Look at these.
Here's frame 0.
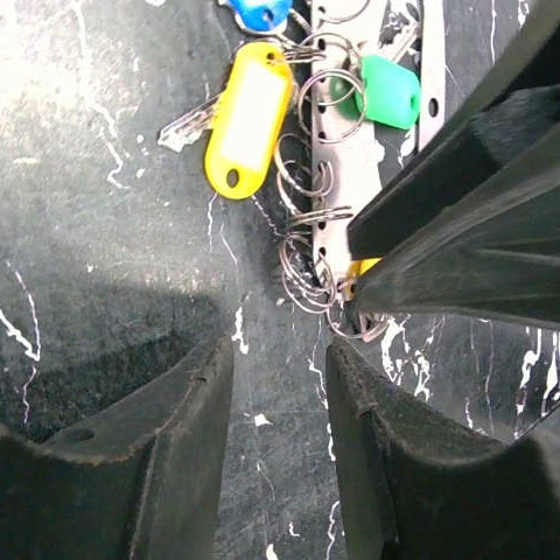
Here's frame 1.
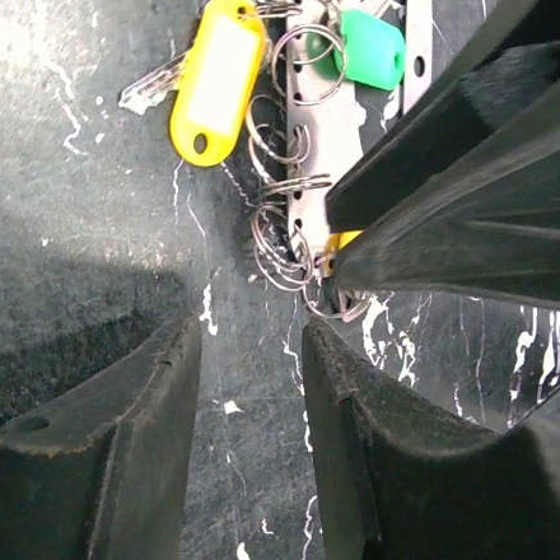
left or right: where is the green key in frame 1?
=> right
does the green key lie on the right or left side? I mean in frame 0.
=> right
